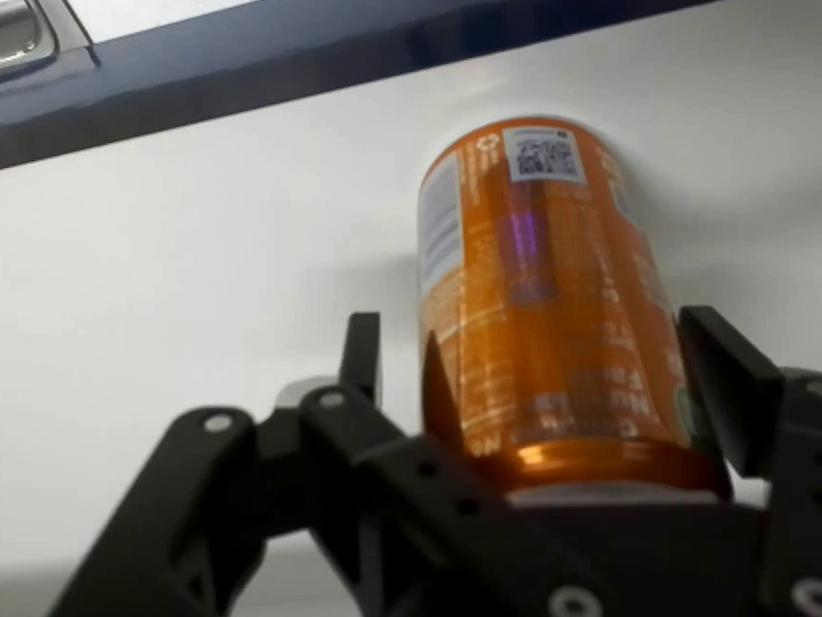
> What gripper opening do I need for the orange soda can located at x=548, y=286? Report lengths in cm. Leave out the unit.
5.4
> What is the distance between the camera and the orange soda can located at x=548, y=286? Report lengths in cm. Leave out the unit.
13.9
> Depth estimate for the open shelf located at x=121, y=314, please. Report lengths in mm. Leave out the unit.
229
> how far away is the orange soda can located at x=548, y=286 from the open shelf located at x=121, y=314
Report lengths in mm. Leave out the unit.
152
